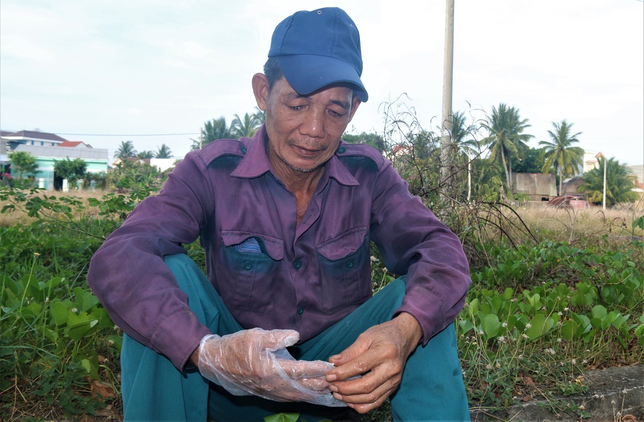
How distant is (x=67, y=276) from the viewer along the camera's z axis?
3.10m

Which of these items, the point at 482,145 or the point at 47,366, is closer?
the point at 47,366

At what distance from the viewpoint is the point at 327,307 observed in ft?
5.82

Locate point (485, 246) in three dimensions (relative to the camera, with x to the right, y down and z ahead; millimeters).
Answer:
(1368, 299, 4273)

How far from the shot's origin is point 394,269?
1831 millimetres

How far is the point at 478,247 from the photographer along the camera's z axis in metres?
4.13

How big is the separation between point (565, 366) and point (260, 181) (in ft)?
5.41

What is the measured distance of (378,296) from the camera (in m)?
1.57

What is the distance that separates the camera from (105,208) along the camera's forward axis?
4004mm

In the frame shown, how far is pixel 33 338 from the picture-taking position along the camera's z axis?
2123 millimetres

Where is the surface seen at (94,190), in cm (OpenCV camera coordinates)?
(-852, -78, 1909)

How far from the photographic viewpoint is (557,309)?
9.73 ft

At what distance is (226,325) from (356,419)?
0.72m

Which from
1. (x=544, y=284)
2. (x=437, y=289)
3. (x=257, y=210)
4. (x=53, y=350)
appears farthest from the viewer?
(x=544, y=284)

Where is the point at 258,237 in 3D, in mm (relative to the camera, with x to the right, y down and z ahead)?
(-217, 89, 1749)

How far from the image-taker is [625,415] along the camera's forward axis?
90.1 inches

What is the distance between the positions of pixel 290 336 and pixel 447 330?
0.49 meters

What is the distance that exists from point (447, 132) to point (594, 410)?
2.70m

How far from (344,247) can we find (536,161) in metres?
57.9

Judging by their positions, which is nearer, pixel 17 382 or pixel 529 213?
pixel 17 382

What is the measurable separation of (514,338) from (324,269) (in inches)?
46.9

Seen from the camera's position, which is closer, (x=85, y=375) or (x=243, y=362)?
(x=243, y=362)

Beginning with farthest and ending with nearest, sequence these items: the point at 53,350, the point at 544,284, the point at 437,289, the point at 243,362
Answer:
1. the point at 544,284
2. the point at 53,350
3. the point at 437,289
4. the point at 243,362
